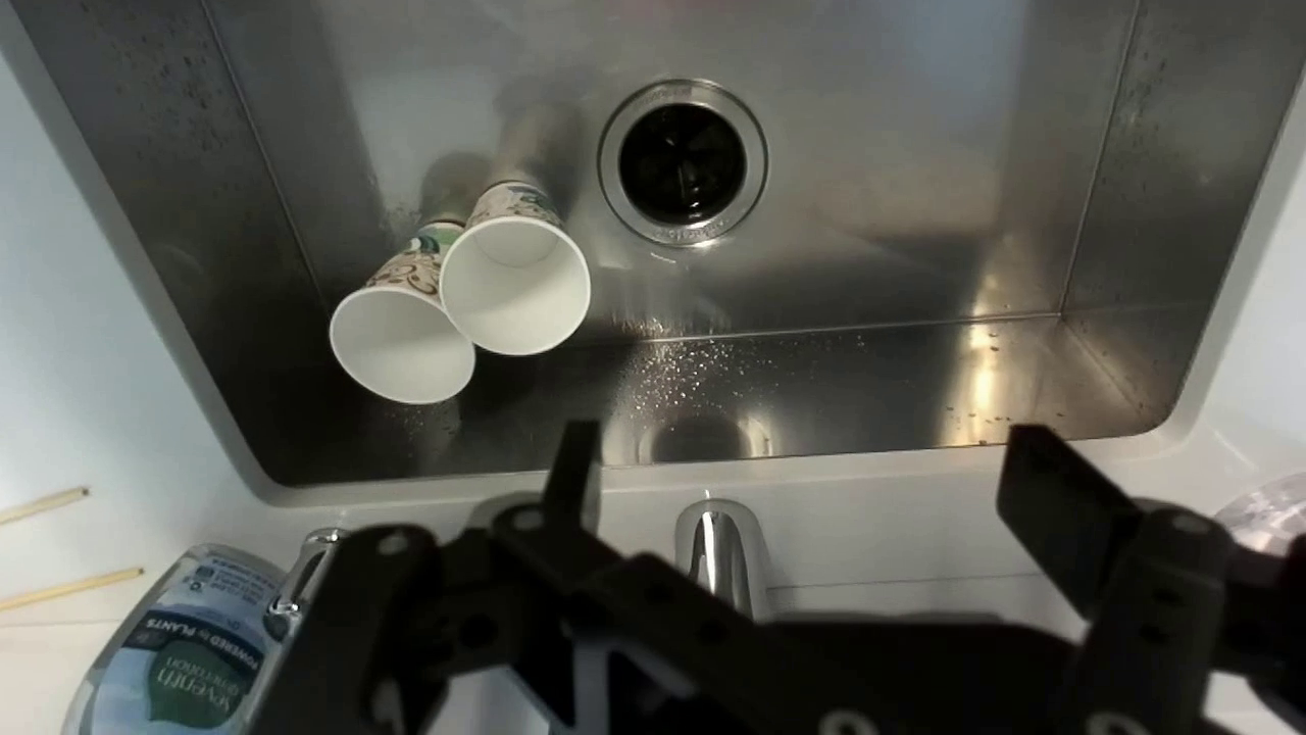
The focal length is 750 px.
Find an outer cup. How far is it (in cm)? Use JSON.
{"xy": [405, 353], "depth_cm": 49.2}
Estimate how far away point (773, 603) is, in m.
0.503
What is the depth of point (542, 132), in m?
0.508
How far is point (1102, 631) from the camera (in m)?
0.085
